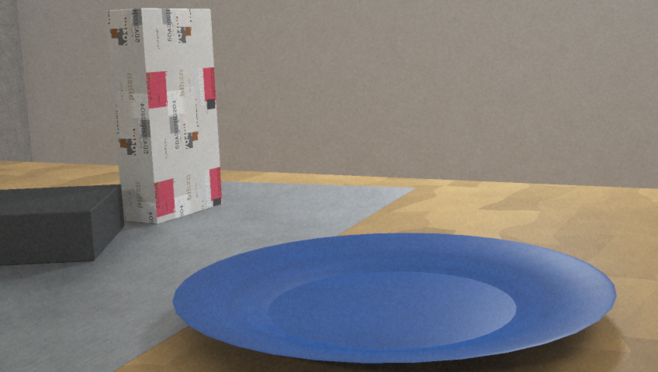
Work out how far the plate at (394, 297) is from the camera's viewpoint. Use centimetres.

About 48.7 cm from the camera.

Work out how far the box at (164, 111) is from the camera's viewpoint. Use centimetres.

About 72.8 cm from the camera.

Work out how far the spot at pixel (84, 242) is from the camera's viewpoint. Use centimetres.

About 60.9 cm from the camera.

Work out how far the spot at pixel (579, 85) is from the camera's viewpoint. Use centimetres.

About 361.3 cm from the camera.

